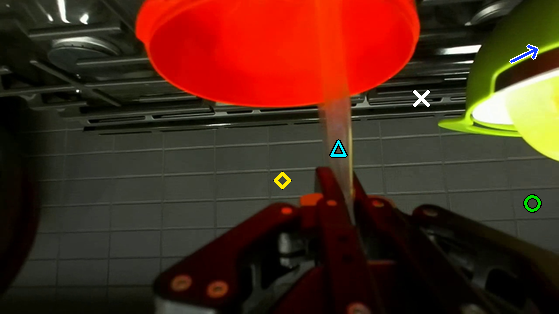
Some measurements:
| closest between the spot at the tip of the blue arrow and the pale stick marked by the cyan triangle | The pale stick marked by the cyan triangle. |
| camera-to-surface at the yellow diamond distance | 55.7 cm. |
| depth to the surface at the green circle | 51.2 cm. |
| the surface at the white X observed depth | 47.2 cm. |
